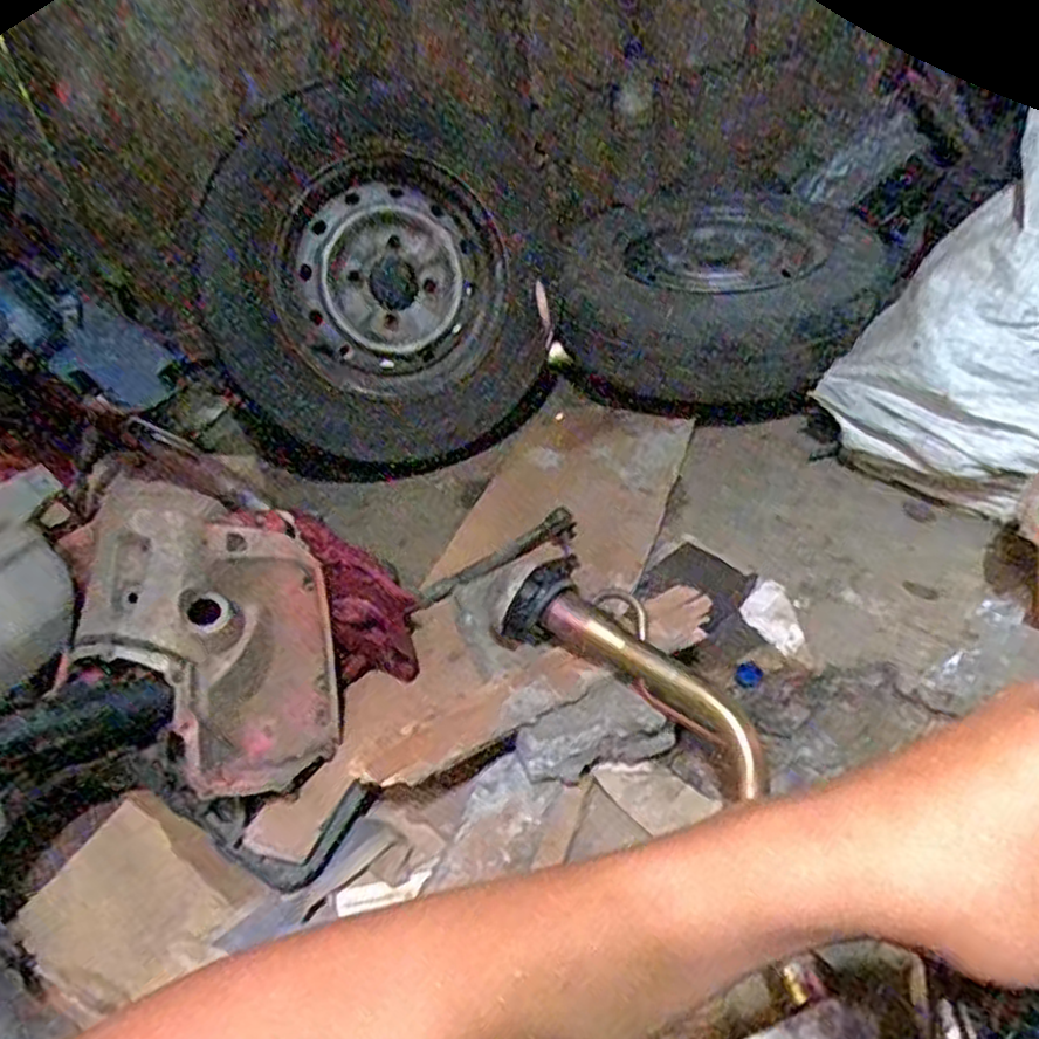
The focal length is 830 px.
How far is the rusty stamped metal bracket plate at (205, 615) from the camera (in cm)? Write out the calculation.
Edge pixels: (205, 494), (205, 797)
True size ≈ 32.7 cm
Size in pixels = 797 - 494 = 303 px
Distance from the camera = focal length × true size / size in pixels = 830 × 32.7 / 303 = 89.6 cm
